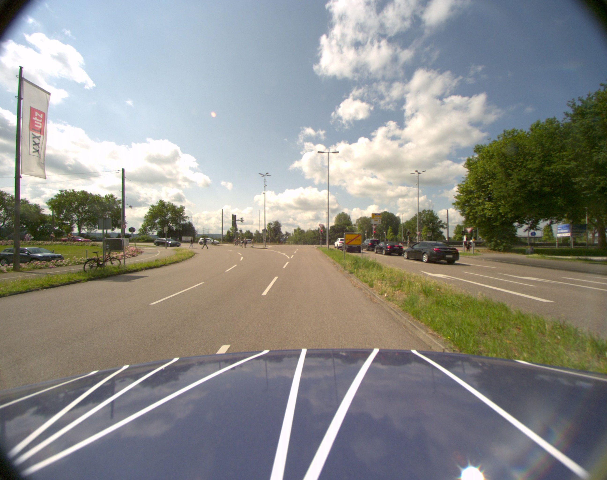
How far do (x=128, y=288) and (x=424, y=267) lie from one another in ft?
46.7

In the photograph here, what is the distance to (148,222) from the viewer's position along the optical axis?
2776 inches

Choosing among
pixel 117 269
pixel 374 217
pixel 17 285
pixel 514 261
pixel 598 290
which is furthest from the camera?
pixel 374 217

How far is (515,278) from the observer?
917 cm

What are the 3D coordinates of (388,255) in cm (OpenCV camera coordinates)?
(833, 132, 2125)

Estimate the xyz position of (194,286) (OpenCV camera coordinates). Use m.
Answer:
(-4.35, 1.72, 8.40)

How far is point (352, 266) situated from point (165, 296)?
7355 millimetres

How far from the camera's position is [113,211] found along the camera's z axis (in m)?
73.9

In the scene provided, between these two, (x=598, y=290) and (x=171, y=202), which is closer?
(x=598, y=290)

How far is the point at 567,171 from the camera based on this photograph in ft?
39.9

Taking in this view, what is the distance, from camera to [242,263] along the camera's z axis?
53.4 ft

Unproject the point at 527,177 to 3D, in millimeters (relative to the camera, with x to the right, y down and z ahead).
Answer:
(14304, -4122, 13652)

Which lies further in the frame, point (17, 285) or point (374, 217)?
point (374, 217)

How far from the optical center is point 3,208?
73.6m

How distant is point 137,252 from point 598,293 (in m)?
31.8

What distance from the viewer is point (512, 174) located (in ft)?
48.6

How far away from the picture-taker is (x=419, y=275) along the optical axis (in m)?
9.31

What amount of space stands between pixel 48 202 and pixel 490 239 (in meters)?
116

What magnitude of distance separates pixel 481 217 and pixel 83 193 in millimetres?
109533

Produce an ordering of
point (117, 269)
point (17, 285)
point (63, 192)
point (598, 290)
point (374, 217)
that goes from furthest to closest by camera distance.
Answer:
point (63, 192)
point (374, 217)
point (117, 269)
point (17, 285)
point (598, 290)

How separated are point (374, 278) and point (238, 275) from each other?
22.1 feet

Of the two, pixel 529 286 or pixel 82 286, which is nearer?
pixel 529 286

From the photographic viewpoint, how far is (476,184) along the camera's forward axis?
1183 inches
